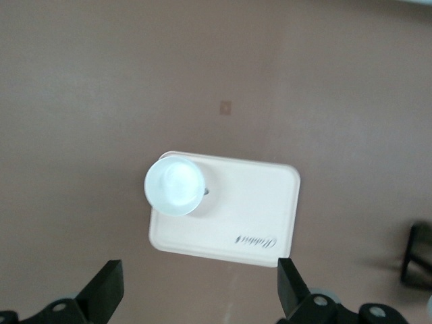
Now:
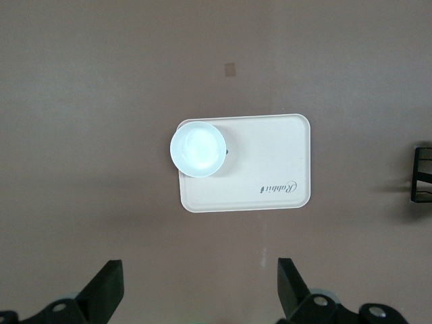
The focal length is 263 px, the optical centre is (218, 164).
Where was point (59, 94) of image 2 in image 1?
[47, 102]
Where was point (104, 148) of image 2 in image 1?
[82, 165]
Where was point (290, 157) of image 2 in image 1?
[274, 210]
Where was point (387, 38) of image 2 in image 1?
[395, 105]
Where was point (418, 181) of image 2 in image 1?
[409, 264]
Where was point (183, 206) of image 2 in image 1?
[151, 242]
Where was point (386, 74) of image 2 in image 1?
[390, 141]
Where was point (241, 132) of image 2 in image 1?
[226, 174]
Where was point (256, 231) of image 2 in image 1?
[224, 283]
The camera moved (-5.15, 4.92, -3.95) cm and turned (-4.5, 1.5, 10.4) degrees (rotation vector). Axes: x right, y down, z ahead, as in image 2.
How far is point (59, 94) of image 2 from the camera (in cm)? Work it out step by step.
Match in image 1: (47, 102)
Lens distortion: small
Corrected for the turn = (47, 102) rotated by (4.5, -1.5, -10.4) degrees = (23, 113)
Shift in x = 23 - 59 = -36 px
Pixels from centre = 23 - 218 = -195 px
Depth = (focal length * move right - pixels from centre * move ahead) / shift = (263 * (-5.15) - (-195) * (-3.95)) / (-36) = (-1354.45 - 770.25) / (-36) = -2124.7 / (-36) = 59.0 cm
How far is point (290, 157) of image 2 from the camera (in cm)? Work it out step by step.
Match in image 1: (274, 210)
Lens distortion: small
Corrected for the turn = (274, 210) rotated by (4.5, -1.5, -10.4) degrees = (272, 179)
Shift in y = 179 - 157 = 22 px
Pixels from centre = 179 - 164 = 15 px
Depth = (focal length * move down - pixels from centre * move ahead) / shift = (263 * 4.92 - 15 * (-3.95)) / 22 = (1293.96 - (-59.25)) / 22 = 1353.21 / 22 = 61.5 cm
